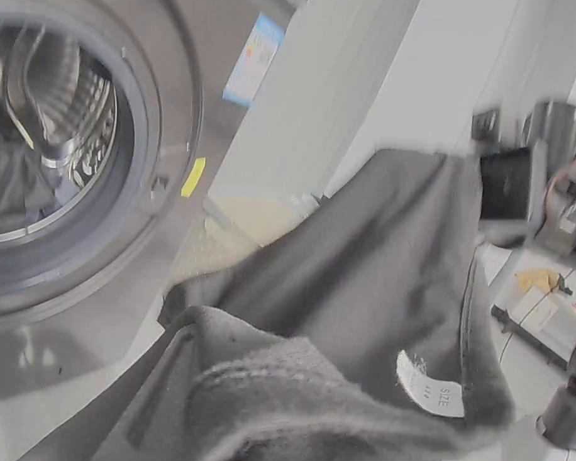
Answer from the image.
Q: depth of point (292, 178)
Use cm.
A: Looks like 210.8 cm.
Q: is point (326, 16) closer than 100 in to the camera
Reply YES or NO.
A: YES
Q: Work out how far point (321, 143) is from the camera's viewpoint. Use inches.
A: That's 83.6 in.
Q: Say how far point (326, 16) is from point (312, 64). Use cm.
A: I'd say 24.1 cm.
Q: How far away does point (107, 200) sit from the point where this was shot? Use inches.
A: Depth: 14.3 in.
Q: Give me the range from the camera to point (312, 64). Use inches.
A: Approximately 57.7 in.
